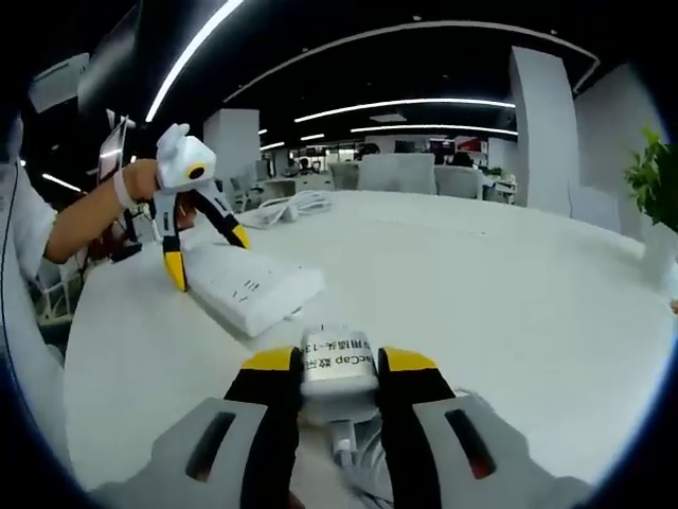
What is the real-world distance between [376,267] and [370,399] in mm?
185

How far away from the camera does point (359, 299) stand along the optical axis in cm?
19.7

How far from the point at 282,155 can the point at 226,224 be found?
5.442 m

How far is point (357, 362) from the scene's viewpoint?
0.091m

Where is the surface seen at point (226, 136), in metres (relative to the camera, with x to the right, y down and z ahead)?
(-2.284, -2.397, 3.706)

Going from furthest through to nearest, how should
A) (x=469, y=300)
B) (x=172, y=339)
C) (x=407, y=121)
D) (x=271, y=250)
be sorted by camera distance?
(x=407, y=121) → (x=271, y=250) → (x=469, y=300) → (x=172, y=339)

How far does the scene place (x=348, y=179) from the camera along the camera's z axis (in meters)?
2.308

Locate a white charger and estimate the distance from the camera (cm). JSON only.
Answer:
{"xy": [337, 365], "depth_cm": 8.9}

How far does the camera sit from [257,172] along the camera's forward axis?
3706 millimetres

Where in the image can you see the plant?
[657, 181]

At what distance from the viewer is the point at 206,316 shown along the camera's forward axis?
176mm

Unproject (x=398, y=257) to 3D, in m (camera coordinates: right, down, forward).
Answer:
(0.078, 0.004, 0.281)

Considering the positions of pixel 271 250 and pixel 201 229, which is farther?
pixel 201 229

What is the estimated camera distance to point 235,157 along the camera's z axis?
3.861m

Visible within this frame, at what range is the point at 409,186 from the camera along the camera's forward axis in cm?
112.0

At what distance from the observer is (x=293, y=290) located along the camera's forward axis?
0.596 feet

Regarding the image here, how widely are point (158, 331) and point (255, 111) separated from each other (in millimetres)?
5328

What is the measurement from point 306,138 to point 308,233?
543.6 centimetres

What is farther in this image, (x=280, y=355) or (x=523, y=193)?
(x=523, y=193)
